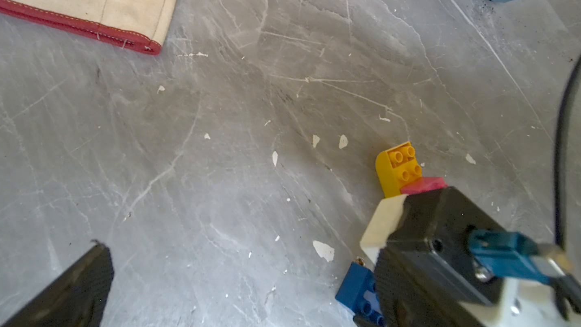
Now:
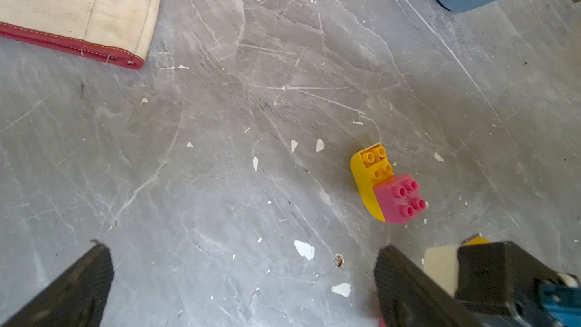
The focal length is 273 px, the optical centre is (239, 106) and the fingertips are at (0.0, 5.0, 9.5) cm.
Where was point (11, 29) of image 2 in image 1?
[26, 10]
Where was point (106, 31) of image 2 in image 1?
[123, 14]
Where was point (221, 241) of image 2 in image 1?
[237, 238]
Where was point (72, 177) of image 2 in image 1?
[87, 165]
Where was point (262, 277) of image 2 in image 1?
[278, 277]
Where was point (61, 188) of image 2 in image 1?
[75, 176]
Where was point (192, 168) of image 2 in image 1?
[209, 161]
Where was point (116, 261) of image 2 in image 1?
[128, 255]
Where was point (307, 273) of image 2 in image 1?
[325, 275]
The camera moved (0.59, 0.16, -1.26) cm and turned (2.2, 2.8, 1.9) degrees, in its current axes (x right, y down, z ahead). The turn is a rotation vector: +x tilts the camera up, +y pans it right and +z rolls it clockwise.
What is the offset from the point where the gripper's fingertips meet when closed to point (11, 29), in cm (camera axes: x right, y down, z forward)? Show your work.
Same point in image 1: (26, 10)
Lens distortion: small
Without the rotation = (26, 10) rotated by (-2.2, -2.8, -1.9) degrees = (4, 25)
Parallax in x = 4 − 11 = -7 px, too small to triangulate
Depth ≈ 19.1 cm
Right of the camera ≈ -16.0 cm
Down from the camera ≈ -5.0 cm
Offset = (right, down, depth) − fingertips = (-16.0, -5.0, 19.1) − (0.0, 5.0, 9.5) = (-16.0, -10.0, 9.6) cm
Is that point where the fingertips would close? no
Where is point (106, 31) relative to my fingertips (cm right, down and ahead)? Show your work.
Same point in image 1: (123, 14)
Lens distortion: small
Without the rotation = (123, 14) rotated by (-2.2, -2.8, -1.9) degrees = (106, 28)
Parallax in y = 28 − 31 = -3 px, too small to triangulate
Depth ≈ 21.2 cm
Right of the camera ≈ -10.4 cm
Down from the camera ≈ -5.4 cm
Offset = (right, down, depth) − fingertips = (-10.4, -5.4, 21.2) − (0.0, 5.0, 9.5) = (-10.4, -10.4, 11.7) cm
Is that point where the fingertips would close? no
